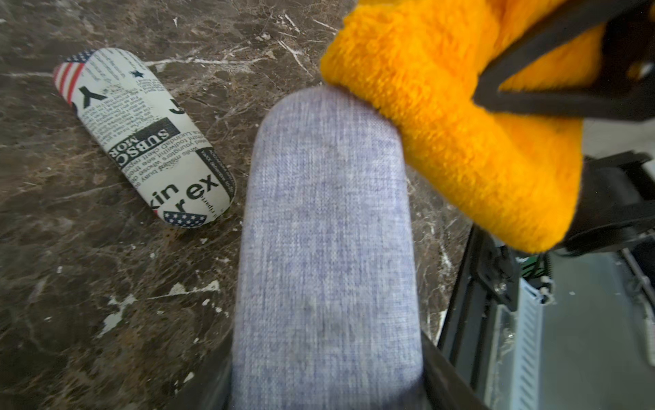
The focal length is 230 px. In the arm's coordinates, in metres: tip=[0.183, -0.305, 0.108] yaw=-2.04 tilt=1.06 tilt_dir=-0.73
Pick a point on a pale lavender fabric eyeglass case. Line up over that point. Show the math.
Pale lavender fabric eyeglass case: at (325, 248)
Going straight down, the gripper lands at: (325, 334)
Offset right in the image: about -0.016 m
Offset up in the image: about 0.021 m
Image right, in the arm's axes = (cos(yaw), sin(yaw)) = (cos(-2.04), sin(-2.04)) = (-0.452, -0.892)
Image up, in the arm's axes = (-sin(yaw), cos(yaw)) = (0.892, -0.452)
Move = offset right * image right + offset up * image up = -0.016 * (-0.452, -0.892) + 0.021 * (0.892, -0.452) = (0.026, 0.005) m
New position = tip + move = (0.183, -0.305) + (0.026, 0.005) = (0.209, -0.300) m
Length of the move = sqrt(0.026^2 + 0.005^2) = 0.026 m
Lined up already (within 0.02 m)? 0.026 >= 0.02, so no
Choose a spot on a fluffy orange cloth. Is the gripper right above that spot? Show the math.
Fluffy orange cloth: at (461, 123)
Going straight down, the gripper lands at: (325, 334)
Offset right in the image: about 0.025 m
Offset up in the image: about 0.062 m
Image right, in the arm's axes = (cos(yaw), sin(yaw)) = (cos(-2.04), sin(-2.04)) = (-0.452, -0.892)
Image up, in the arm's axes = (-sin(yaw), cos(yaw)) = (0.892, -0.452)
Move = offset right * image right + offset up * image up = 0.025 * (-0.452, -0.892) + 0.062 * (0.892, -0.452) = (0.044, -0.050) m
New position = tip + move = (0.183, -0.305) + (0.044, -0.050) = (0.227, -0.355) m
Length of the move = sqrt(0.044^2 + (-0.050)^2) = 0.067 m
Lined up (within 0.02 m)? 0.067 >= 0.02, so no
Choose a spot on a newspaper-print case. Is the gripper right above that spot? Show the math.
Newspaper-print case: at (142, 135)
Going straight down, the gripper lands at: (325, 334)
Offset right in the image: about -0.114 m
Offset up in the image: about 0.116 m
Image right, in the arm's axes = (cos(yaw), sin(yaw)) = (cos(-2.04), sin(-2.04)) = (-0.452, -0.892)
Image up, in the arm's axes = (-sin(yaw), cos(yaw)) = (0.892, -0.452)
Move = offset right * image right + offset up * image up = -0.114 * (-0.452, -0.892) + 0.116 * (0.892, -0.452) = (0.155, 0.049) m
New position = tip + move = (0.183, -0.305) + (0.155, 0.049) = (0.338, -0.256) m
Length of the move = sqrt(0.155^2 + 0.049^2) = 0.163 m
Lined up (within 0.02 m)? 0.163 >= 0.02, so no
